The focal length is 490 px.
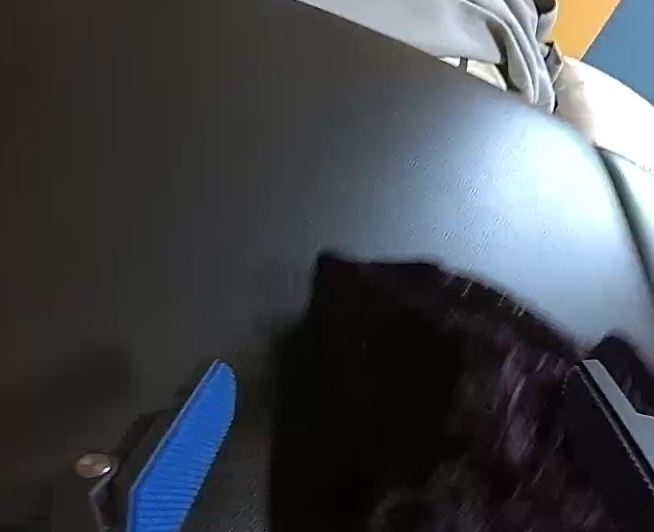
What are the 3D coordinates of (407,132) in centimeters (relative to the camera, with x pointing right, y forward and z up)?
(4.8, 28.8, 8.0)

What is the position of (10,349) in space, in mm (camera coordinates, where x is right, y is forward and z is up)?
(-112, 145, -31)

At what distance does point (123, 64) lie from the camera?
9.12 inches

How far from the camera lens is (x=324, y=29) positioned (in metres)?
0.32

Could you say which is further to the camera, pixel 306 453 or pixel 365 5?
pixel 365 5

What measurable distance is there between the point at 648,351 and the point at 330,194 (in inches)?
8.97

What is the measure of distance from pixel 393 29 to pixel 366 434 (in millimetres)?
469

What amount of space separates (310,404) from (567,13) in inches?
35.54

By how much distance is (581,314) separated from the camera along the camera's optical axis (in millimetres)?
261

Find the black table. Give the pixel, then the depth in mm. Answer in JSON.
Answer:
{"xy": [80, 149], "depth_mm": 197}

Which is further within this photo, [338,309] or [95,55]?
[95,55]

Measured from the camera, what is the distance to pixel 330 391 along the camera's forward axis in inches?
6.93

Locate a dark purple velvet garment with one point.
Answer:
[479,508]

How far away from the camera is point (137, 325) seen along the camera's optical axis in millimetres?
170

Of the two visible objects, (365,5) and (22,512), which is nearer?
(22,512)

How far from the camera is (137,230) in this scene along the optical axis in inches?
7.44

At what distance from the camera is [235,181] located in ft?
0.72

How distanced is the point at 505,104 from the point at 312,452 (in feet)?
1.02

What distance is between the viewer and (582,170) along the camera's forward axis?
1.171ft
